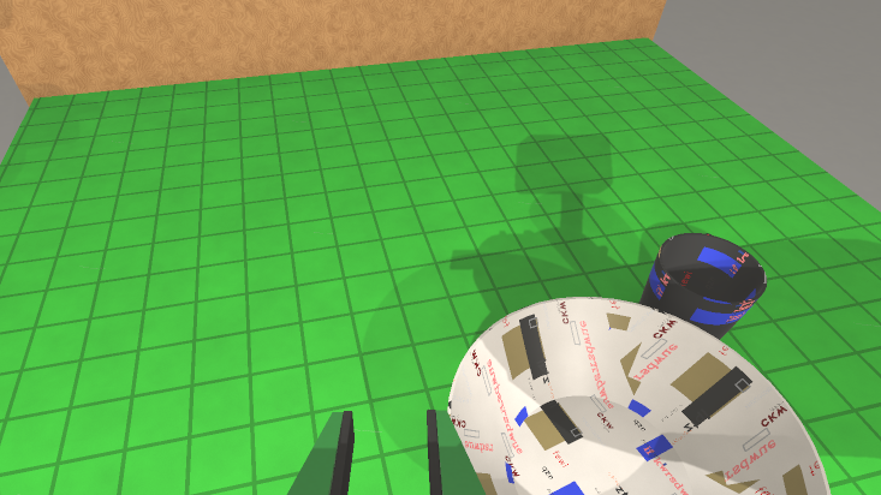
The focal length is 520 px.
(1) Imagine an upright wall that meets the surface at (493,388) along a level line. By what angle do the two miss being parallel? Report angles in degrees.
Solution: 39
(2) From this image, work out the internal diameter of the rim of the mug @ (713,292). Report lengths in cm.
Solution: 7.2
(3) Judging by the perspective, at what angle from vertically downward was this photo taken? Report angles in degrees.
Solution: 47
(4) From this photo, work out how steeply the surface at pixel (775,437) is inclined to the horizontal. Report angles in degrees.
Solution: 54
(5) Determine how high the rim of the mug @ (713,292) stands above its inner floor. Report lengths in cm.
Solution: 7.8
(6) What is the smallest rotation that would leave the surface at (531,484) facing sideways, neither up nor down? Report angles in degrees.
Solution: 90
